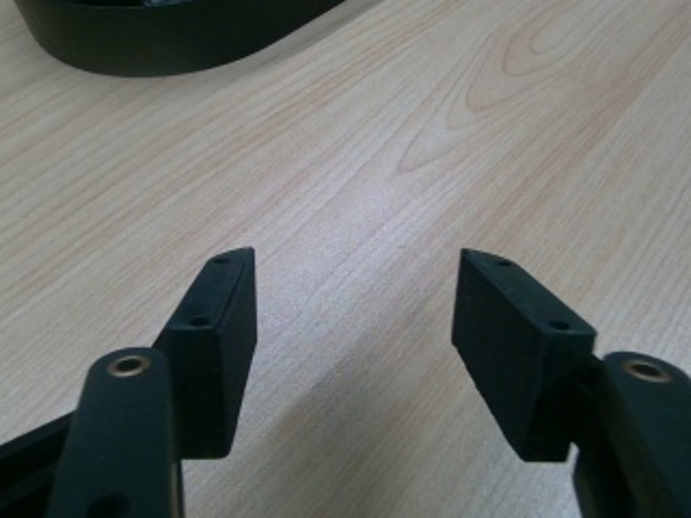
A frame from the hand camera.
point (456, 439) distance from lens (inches): 4.8
range to point (234, 411) (inches): 3.2
viewer distance to point (78, 106) (inches): 7.5
